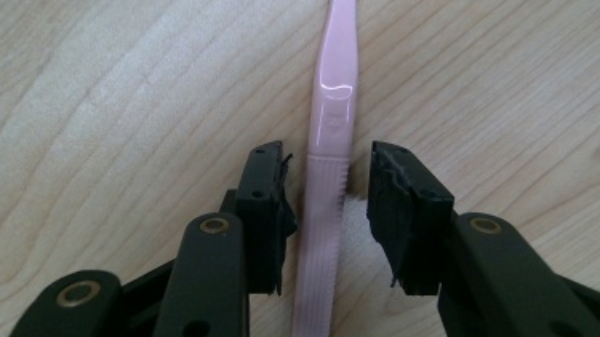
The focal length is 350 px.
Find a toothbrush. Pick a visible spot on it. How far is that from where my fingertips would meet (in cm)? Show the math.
Where the fingertips would meet: at (322, 189), depth ≈ 11.4 cm
Toothbrush: at (332, 125), depth ≈ 10.1 cm
Ahead = object depth - fingertip depth = 10.1 - 11.4 = -1.3 cm
Right of the fingertips ≈ 0.2 cm
Down from the fingertips ≈ -1.9 cm
Distance = √(ahead² + right² + down²) = √((-1.3)² + 0.2² + (-1.9)²) = 2.3 cm
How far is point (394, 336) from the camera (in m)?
0.125
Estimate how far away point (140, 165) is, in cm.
10.4
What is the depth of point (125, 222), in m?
0.108
